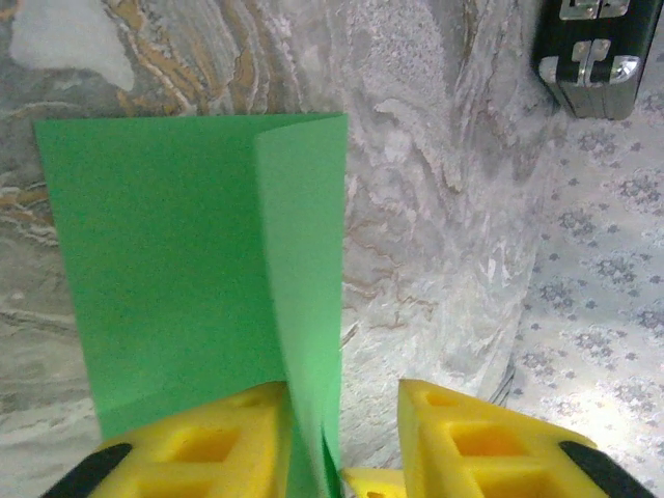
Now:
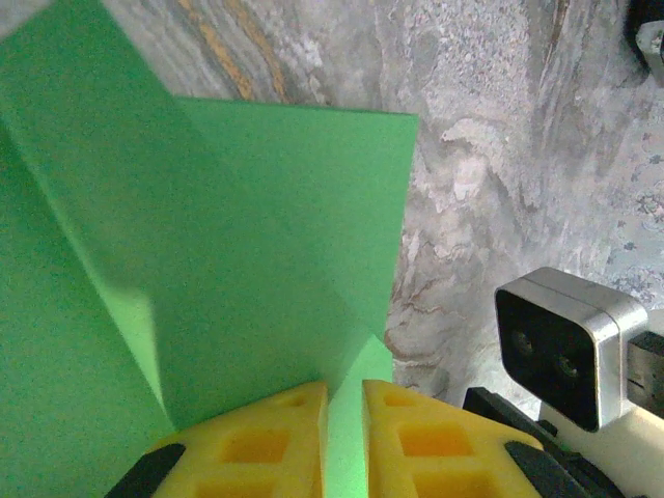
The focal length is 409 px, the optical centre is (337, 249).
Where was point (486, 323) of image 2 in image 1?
[415, 278]
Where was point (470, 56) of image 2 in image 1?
[396, 53]
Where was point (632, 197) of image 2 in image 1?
[555, 214]
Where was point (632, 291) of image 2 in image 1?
[556, 296]
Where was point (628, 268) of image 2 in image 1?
[552, 276]
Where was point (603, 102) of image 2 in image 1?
[515, 118]
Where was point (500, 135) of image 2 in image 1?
[422, 119]
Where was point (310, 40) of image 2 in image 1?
[284, 19]
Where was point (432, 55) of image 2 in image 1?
[367, 46]
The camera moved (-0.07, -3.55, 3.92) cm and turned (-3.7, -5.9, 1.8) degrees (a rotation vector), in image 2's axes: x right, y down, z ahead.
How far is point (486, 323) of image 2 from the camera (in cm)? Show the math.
Match in image 1: (415, 278)
Lens distortion: small
With the camera's turn undone = (415, 278) rotated by (3.7, 5.9, -1.8) degrees = (460, 249)
Parallax in y = 249 − 323 = -74 px
Pixels from centre = 249 − 249 = 0 px
Depth = (focal length × move down − pixels from centre × move ahead) ÷ parallax = (409 × (-3.55) − 0 × 3.92) ÷ (-74) = (-1451.95 − 0) ÷ (-74) = -1451.95 ÷ (-74) = 19.6 cm
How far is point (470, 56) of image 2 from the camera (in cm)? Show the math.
Match in image 1: (396, 53)
Lens distortion: small
With the camera's turn undone = (396, 53) rotated by (3.7, 5.9, -1.8) degrees = (436, 12)
Parallax in y = 12 − 56 = -44 px
Pixels from centre = 12 − 249 = -237 px
Depth = (focal length × move down − pixels from centre × move ahead) ÷ parallax = (409 × (-3.55) − (-237) × 3.92) ÷ (-44) = (-1451.95 − (-929.04)) ÷ (-44) = -522.91 ÷ (-44) = 11.9 cm
